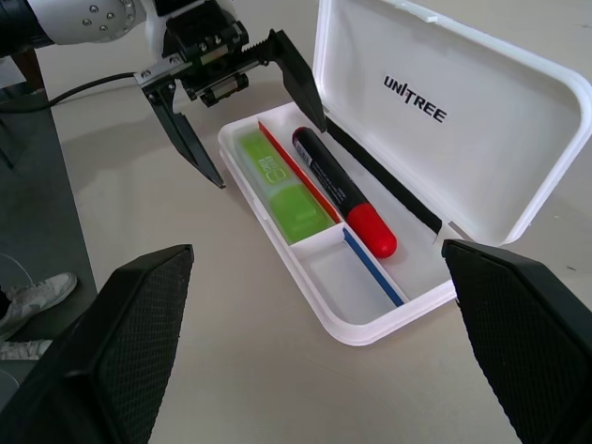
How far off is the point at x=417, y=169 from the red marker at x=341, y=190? Approx. 0.049 metres.
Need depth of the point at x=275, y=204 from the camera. Approx. 0.245 metres.
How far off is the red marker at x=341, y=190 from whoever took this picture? Approx. 0.237 metres.
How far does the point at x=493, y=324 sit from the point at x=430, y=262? Approx. 0.139 metres.
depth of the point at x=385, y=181 Approx. 0.249 metres.
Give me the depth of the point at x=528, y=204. Approx. 0.168 metres.
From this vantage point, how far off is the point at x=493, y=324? Approx. 0.079 metres.
